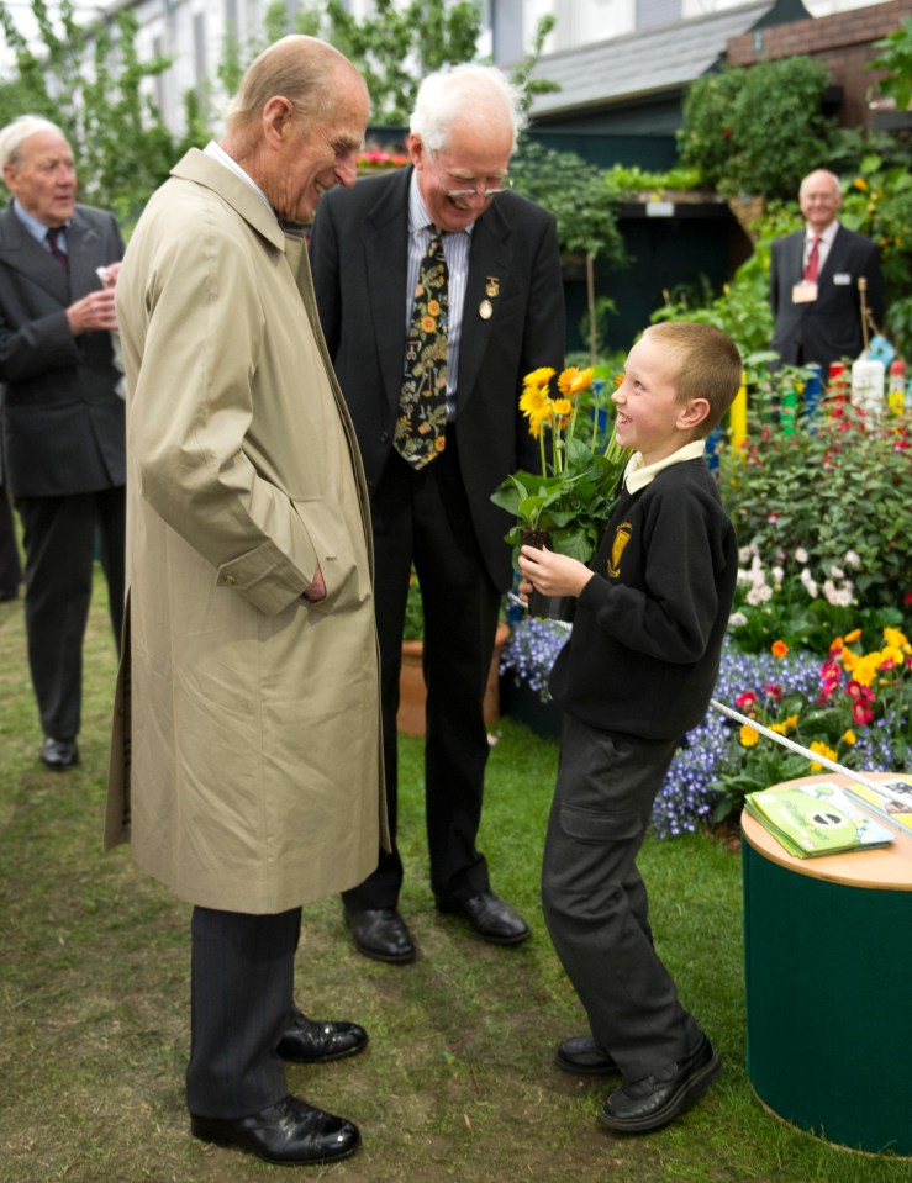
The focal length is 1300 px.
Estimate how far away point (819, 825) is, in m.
2.498
